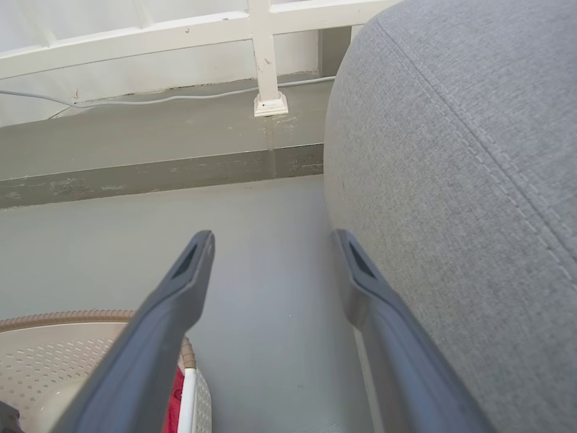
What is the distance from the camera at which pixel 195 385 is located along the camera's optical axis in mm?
228

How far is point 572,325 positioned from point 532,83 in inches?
4.34

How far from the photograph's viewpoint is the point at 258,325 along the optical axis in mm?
401

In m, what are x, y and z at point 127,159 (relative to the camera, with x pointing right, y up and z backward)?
(-0.314, 0.112, -0.547)

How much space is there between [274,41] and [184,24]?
306 millimetres

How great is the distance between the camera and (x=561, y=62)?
14.3cm

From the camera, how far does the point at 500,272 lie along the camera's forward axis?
4.52 inches

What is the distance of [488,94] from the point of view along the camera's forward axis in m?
0.15

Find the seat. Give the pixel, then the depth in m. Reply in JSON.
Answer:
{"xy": [478, 180], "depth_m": 0.133}

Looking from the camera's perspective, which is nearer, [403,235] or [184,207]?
[403,235]

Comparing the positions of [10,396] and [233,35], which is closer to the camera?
[10,396]

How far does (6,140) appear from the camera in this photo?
2.089 ft

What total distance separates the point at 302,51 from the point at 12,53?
24.81 inches

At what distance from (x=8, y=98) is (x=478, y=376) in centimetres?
102.6

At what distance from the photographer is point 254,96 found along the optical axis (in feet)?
2.22

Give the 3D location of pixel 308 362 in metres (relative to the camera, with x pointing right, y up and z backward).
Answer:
(0.024, -0.182, -0.369)

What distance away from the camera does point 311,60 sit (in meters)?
0.78

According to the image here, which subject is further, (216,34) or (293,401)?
(216,34)
